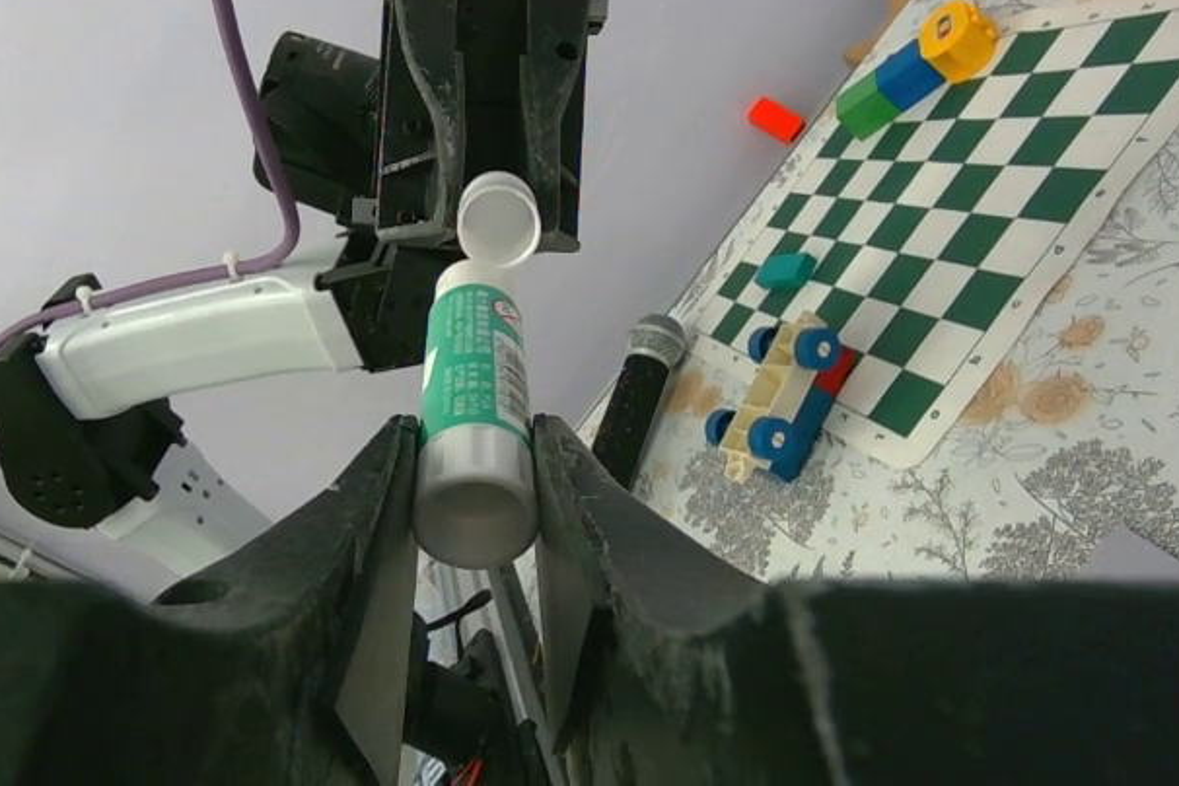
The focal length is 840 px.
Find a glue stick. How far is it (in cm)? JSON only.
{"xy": [475, 475], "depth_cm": 12.3}
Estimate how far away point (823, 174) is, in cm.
71.5
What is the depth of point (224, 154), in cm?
80.2
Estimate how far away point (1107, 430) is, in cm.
37.7
